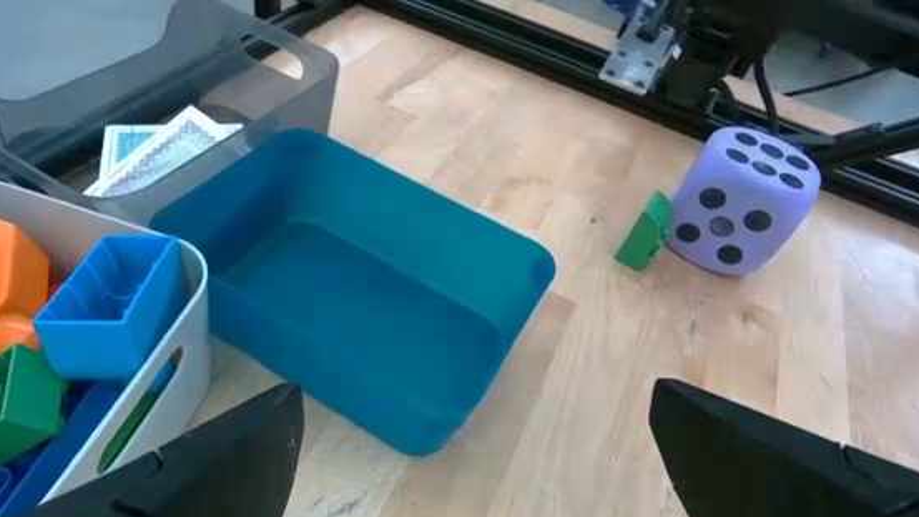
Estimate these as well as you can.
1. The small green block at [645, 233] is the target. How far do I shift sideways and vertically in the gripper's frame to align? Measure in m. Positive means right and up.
(0.147, -0.028)
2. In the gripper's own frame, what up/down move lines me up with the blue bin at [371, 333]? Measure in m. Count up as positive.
-0.072
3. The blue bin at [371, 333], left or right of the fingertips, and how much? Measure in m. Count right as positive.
-0.043
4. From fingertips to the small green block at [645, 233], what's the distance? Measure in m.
0.320
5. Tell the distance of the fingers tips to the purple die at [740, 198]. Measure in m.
0.351
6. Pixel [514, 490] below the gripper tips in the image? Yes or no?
yes
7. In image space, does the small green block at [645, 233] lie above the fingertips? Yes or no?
yes
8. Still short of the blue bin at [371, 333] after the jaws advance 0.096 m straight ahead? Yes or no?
yes
